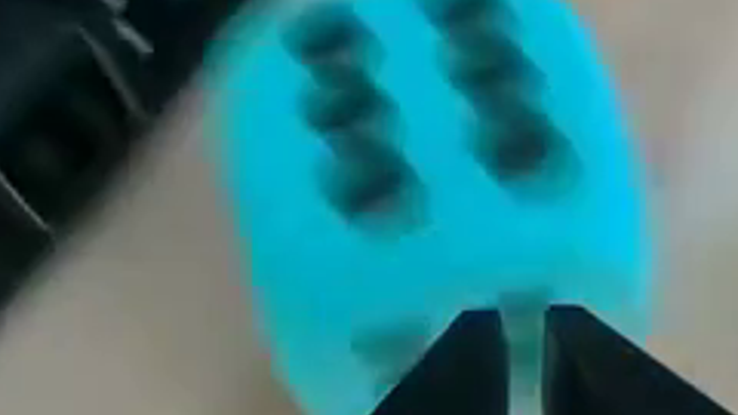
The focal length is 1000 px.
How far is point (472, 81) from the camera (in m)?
0.20
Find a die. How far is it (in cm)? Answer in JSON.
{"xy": [425, 149], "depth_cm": 19.0}
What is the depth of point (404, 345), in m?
0.19
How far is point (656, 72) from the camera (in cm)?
29.6
